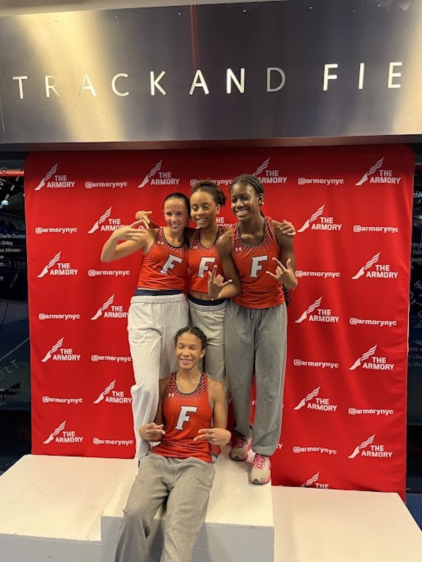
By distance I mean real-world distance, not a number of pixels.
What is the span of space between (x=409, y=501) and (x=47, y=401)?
109 inches

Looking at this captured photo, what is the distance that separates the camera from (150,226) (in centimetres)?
268

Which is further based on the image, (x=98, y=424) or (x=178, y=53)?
(x=98, y=424)

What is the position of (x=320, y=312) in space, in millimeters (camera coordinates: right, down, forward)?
(746, 213, 2980)

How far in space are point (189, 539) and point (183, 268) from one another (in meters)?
1.41

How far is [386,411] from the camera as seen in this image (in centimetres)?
297

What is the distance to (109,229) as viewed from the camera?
310 centimetres

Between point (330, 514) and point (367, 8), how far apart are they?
118 inches

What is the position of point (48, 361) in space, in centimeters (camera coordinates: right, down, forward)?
(-121, 60, 324)

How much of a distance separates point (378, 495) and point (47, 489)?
2.21m

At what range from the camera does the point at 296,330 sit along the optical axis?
3.01 metres

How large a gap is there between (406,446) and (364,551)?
40.9 inches

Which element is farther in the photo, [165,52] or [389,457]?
[389,457]

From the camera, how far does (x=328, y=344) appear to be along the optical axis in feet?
9.85

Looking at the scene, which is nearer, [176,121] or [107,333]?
[176,121]

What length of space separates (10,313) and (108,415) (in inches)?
52.0

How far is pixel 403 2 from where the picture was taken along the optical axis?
2.37 m

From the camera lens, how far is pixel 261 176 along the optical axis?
2941mm

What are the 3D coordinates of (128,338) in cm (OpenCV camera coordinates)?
(-60, 42, 317)

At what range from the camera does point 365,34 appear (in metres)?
2.42

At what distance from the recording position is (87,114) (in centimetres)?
267
